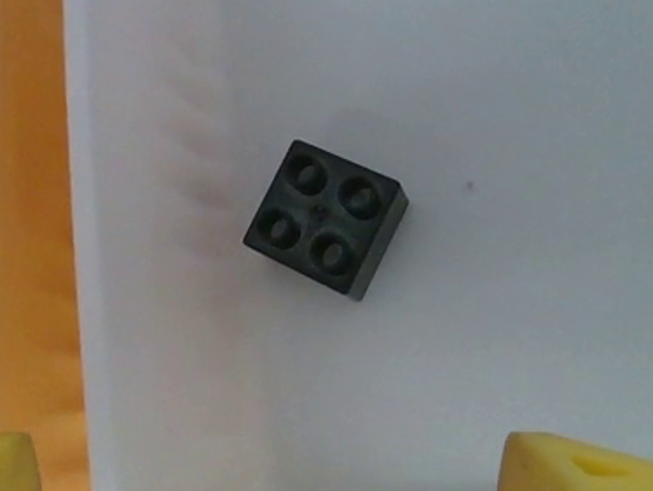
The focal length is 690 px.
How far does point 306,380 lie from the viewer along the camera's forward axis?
19.0 cm

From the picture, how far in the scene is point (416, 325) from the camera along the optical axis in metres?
0.186

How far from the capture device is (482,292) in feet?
0.604

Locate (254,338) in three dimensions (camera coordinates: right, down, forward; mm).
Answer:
(-20, 26, 193)

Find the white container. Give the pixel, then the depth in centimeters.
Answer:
(126, 306), 14.0 centimeters

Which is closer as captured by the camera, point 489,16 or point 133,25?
point 133,25

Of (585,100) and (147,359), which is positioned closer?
(147,359)

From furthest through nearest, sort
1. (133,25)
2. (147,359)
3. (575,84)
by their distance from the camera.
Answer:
(575,84) > (133,25) > (147,359)

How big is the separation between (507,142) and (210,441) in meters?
0.110

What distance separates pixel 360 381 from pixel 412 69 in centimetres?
9.0

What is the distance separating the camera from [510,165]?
188mm

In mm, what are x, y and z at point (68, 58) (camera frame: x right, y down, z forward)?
(-57, -42, 147)

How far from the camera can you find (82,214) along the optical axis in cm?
13.9

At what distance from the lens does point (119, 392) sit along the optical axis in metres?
0.132

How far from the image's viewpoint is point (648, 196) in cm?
17.9

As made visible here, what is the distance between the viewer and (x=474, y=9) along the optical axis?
198 mm

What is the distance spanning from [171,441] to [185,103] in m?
0.095

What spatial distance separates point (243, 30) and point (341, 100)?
41mm
